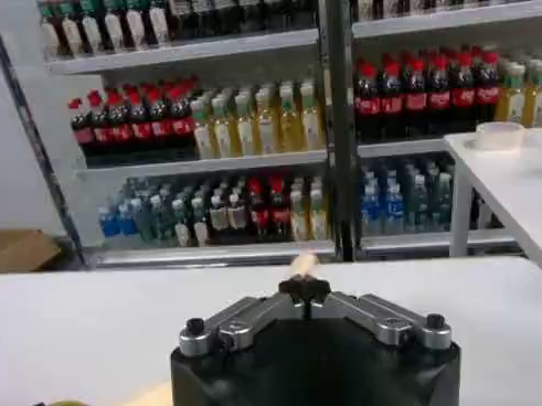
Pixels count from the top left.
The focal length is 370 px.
Input: Need depth of pixel (x=489, y=28) from the camera.
a. 8 ft
b. 2 ft
c. 4 ft
Output: c.
Input: Looking at this photo, what's the depth of pixel (x=276, y=230)?
Output: 4 ft
Input: From where this photo was taken, how far away is pixel (x=480, y=76)?
a. 3 ft
b. 1 ft
c. 2 ft
Output: a.
Input: How much distance separates the camera from pixel (x=177, y=160)?
a. 4 ft
b. 3 ft
c. 1 ft
d. 2 ft
Output: a.
Input: I want the one farther from the camera, pixel (x=282, y=118) or pixel (x=484, y=162).
a. pixel (x=484, y=162)
b. pixel (x=282, y=118)
Output: b.
Input: Tell me the distance from the viewpoint to pixel (x=233, y=106).
a. 4 ft
b. 3 ft
c. 2 ft
d. 1 ft
Output: a.
Input: How far is pixel (x=480, y=76) away from pixel (x=282, y=118)?
a. 9 ft
b. 20 ft
c. 4 ft
d. 2 ft
Output: d.
